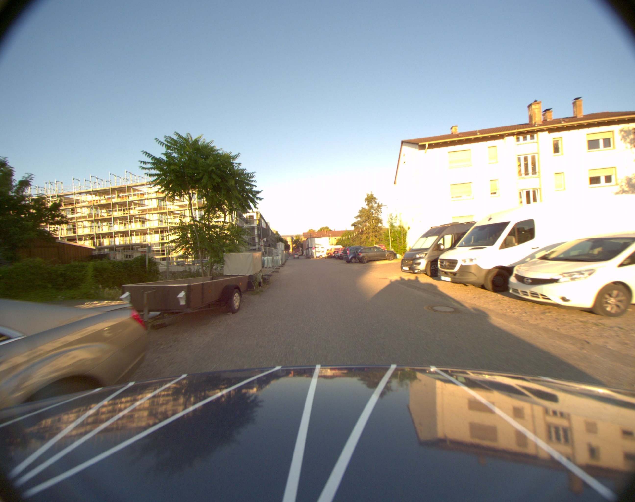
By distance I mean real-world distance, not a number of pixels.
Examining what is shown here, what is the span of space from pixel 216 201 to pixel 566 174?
2541cm

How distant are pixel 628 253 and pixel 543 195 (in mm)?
18175

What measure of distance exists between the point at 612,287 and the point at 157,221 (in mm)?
41591

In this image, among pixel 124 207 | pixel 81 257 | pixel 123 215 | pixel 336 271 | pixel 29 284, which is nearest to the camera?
pixel 29 284

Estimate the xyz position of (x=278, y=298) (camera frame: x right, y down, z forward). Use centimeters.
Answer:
(-147, 165, 822)

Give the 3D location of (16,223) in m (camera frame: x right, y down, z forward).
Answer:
(-9.65, -0.94, 7.11)

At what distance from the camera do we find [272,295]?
29.3 feet

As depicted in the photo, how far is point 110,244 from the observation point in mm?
34706

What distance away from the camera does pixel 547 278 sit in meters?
4.65

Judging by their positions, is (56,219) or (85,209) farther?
(85,209)

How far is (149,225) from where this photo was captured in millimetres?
33367

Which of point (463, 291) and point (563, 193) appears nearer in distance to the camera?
point (463, 291)

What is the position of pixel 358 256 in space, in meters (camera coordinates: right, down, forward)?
(4.01, 0.25, 22.36)

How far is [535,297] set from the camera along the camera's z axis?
463 cm

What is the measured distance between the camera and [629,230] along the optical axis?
653 centimetres

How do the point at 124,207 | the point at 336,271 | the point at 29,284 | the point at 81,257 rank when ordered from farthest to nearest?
the point at 124,207 > the point at 336,271 > the point at 81,257 > the point at 29,284

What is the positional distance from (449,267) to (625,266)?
3363mm

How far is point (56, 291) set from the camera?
6.00 metres

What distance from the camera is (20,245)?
7.06 m

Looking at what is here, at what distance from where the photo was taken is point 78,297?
5722 mm

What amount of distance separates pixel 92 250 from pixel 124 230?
26.4 m

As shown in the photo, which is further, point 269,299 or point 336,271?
point 336,271

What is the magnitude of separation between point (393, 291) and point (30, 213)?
1337cm
